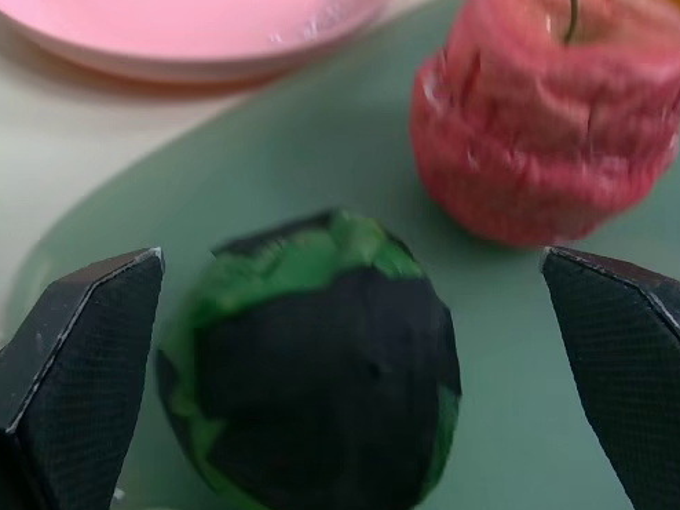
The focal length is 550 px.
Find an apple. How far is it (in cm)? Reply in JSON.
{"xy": [549, 101], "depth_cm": 12.9}
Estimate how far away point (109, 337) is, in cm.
7.8
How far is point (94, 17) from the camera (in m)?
0.24
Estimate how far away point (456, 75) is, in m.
0.14
